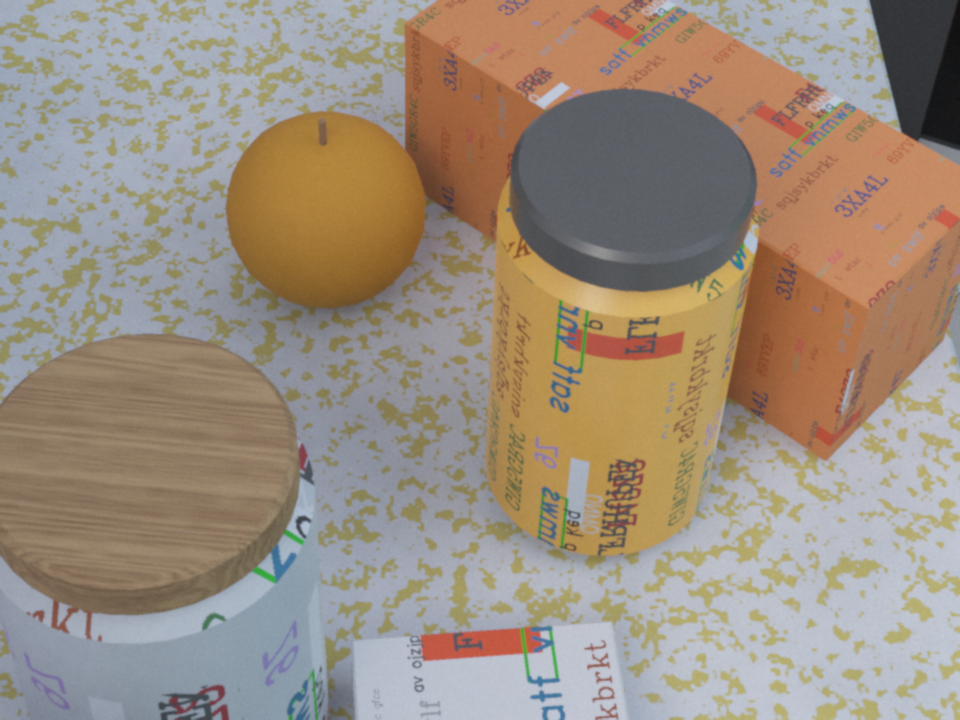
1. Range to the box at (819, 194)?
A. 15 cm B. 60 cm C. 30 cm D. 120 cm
B.
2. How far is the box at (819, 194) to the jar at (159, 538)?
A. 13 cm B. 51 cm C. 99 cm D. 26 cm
D.
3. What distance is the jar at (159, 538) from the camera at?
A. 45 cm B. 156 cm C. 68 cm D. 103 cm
A.
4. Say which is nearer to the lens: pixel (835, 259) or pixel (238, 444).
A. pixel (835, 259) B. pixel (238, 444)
B.
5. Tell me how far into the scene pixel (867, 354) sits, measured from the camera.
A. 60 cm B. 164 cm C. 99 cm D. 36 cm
A.
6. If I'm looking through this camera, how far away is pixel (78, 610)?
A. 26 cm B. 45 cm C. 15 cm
B.
